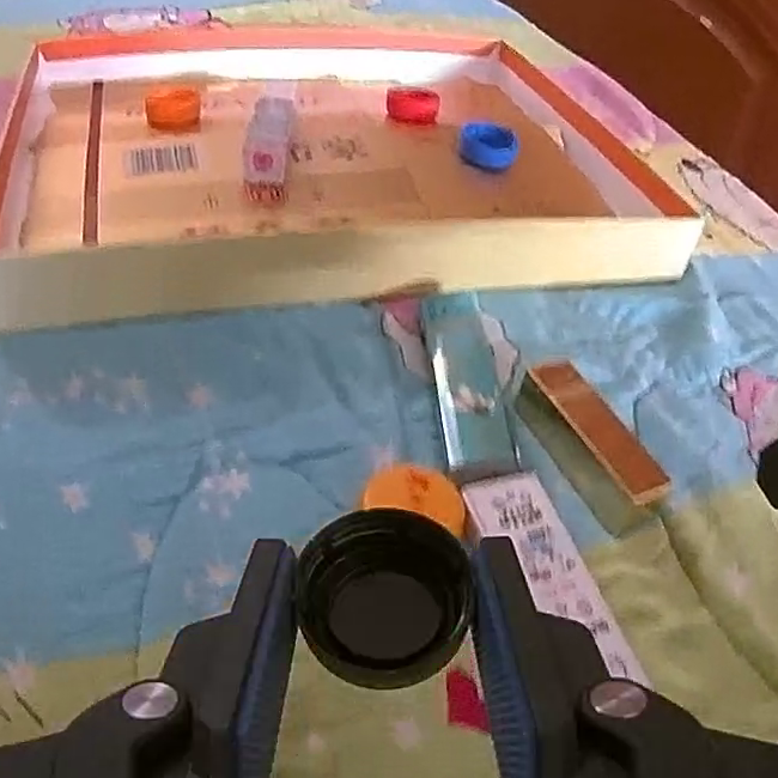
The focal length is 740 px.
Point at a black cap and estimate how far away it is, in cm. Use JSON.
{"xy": [384, 615], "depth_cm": 11.9}
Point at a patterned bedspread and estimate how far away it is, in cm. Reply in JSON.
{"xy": [35, 442], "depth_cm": 20.3}
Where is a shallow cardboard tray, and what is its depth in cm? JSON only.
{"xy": [334, 275], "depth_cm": 26.6}
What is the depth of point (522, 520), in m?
0.200
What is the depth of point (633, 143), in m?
0.450
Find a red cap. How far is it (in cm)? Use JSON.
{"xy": [412, 105], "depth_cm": 38.4}
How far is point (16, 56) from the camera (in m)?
0.429
